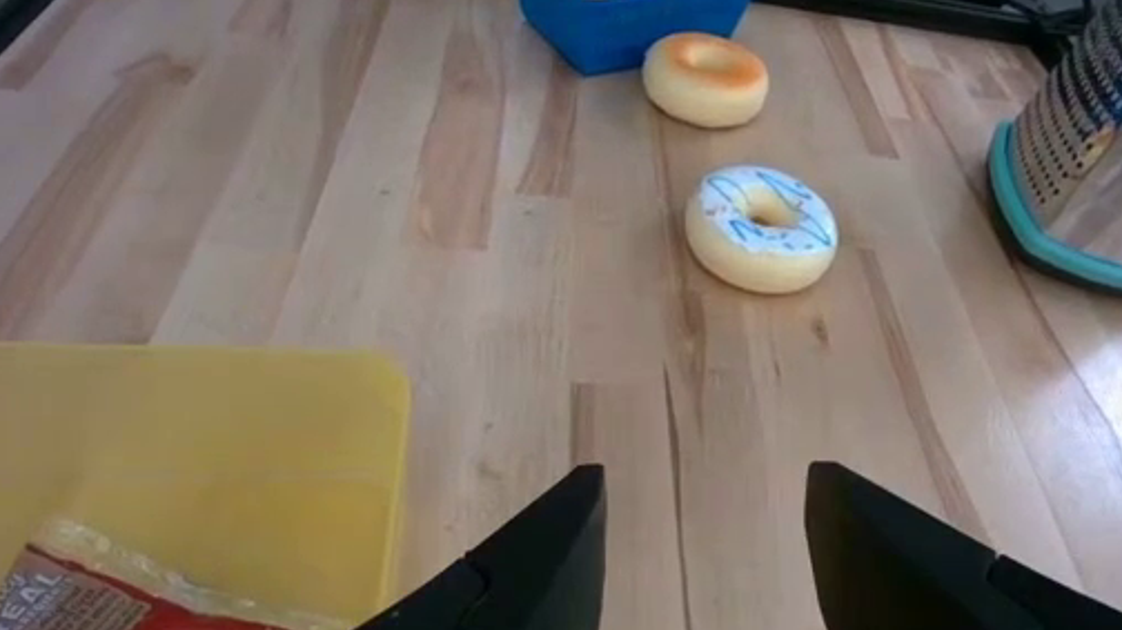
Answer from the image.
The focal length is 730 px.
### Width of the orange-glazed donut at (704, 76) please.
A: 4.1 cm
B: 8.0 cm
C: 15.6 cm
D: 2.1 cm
B

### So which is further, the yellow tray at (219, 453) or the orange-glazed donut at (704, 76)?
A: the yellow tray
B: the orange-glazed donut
B

